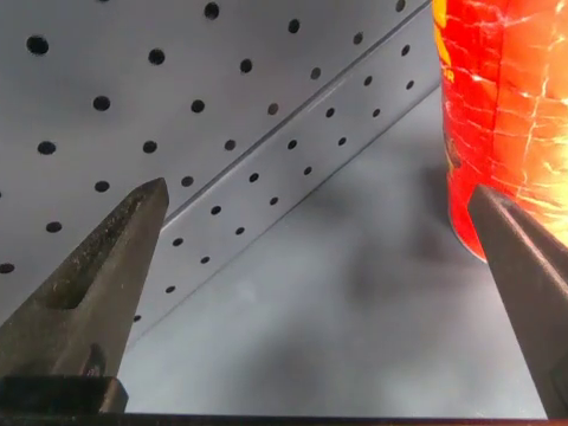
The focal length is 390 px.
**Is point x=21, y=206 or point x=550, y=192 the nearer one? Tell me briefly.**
point x=550, y=192

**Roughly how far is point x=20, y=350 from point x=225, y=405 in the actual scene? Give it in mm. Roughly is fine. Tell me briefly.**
approx 134 millimeters

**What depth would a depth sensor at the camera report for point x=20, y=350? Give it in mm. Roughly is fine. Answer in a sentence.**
Its depth is about 68 millimeters.

